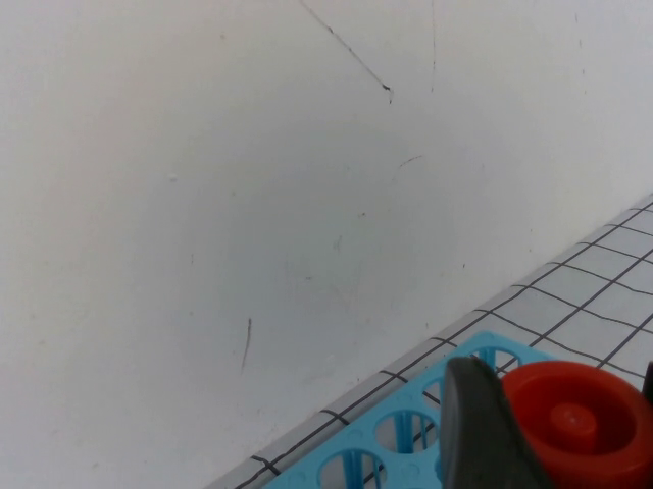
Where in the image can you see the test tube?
(572, 423)

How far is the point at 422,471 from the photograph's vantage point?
0.802ft

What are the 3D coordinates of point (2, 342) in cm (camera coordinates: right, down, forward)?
(-12.1, 3.4, 23.3)

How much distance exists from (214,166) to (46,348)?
101mm

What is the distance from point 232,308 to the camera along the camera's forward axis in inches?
11.77

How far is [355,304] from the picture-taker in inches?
14.10

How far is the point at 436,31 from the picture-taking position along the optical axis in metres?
0.346

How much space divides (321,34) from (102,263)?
146 millimetres

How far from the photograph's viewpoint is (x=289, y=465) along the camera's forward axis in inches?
12.51

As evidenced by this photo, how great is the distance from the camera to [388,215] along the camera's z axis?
0.358m

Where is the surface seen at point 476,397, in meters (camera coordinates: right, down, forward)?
(0.023, 0.023, 0.096)

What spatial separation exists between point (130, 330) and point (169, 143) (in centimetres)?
8.1

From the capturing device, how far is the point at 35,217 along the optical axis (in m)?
0.229

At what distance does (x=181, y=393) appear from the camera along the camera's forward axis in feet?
0.957

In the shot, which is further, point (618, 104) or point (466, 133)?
point (618, 104)

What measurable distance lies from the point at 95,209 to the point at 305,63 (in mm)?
118

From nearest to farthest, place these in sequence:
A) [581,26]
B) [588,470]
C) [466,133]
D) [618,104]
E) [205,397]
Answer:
1. [588,470]
2. [205,397]
3. [466,133]
4. [581,26]
5. [618,104]

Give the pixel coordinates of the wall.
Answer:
[203, 204]

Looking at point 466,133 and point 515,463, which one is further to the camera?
point 466,133
